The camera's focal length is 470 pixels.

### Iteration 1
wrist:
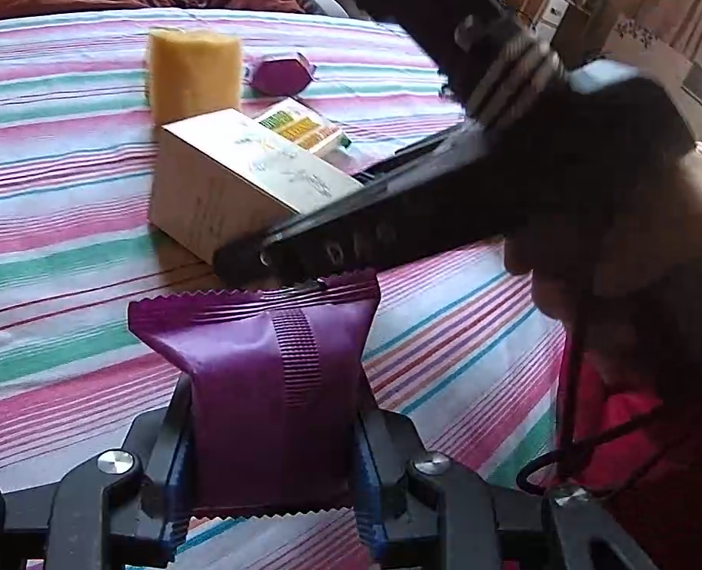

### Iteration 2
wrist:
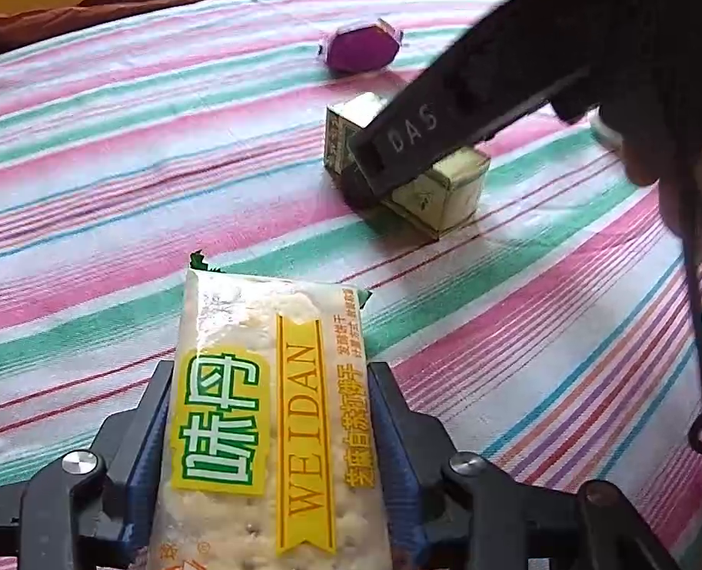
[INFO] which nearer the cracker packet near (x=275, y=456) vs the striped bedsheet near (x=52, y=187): cracker packet
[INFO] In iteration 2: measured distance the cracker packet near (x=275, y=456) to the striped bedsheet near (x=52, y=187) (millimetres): 172
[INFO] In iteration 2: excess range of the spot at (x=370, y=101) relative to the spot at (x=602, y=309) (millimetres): 33
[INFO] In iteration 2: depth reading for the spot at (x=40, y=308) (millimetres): 139
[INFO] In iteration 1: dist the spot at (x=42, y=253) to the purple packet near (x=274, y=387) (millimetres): 148
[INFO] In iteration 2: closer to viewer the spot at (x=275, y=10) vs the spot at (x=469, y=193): spot at (x=469, y=193)
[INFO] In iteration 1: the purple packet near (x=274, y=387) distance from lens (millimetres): 92
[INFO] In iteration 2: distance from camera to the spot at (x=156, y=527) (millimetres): 74
